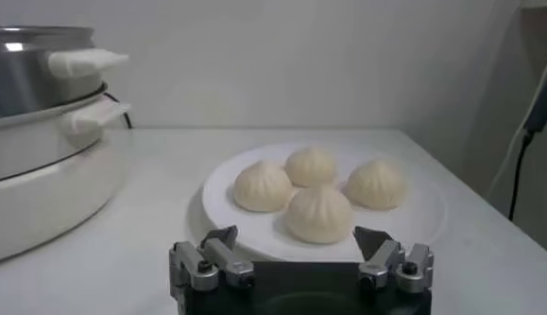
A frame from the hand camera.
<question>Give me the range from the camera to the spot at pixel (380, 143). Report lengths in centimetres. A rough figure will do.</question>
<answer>67 cm</answer>
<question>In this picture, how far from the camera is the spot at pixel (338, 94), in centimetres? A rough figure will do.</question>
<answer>69 cm</answer>
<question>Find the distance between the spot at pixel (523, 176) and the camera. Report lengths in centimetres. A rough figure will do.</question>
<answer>74 cm</answer>
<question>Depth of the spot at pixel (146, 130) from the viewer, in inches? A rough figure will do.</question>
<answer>28 in</answer>
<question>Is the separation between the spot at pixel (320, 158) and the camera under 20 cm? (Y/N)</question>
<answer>N</answer>
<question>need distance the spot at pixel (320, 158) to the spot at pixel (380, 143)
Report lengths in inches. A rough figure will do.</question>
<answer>11 in</answer>
